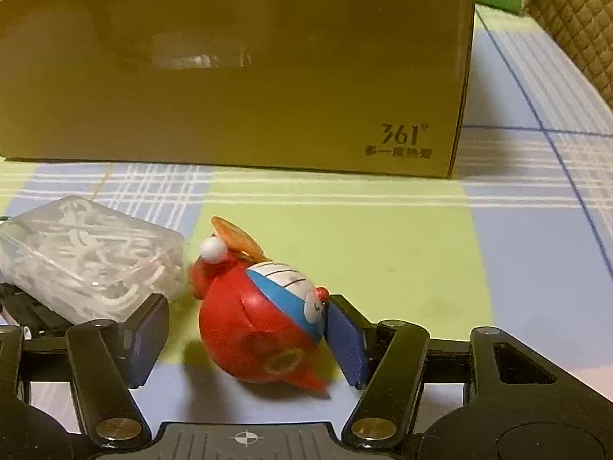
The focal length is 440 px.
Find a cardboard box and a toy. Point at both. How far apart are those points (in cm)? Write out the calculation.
Cardboard box: at (306, 35), depth: about 18.6 cm
Toy: at (261, 318), depth: about 12.1 cm
Offset across the image: about 11.1 cm
Depth offset = 18.6 - 12.1 = 6.5 cm
Distance = sqrt(offset across the image^2 + depth offset^2) = sqrt(11.1^2 + 6.5^2) = 12.9 cm
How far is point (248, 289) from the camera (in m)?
0.127
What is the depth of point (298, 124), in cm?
22.4
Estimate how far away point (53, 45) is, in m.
0.221
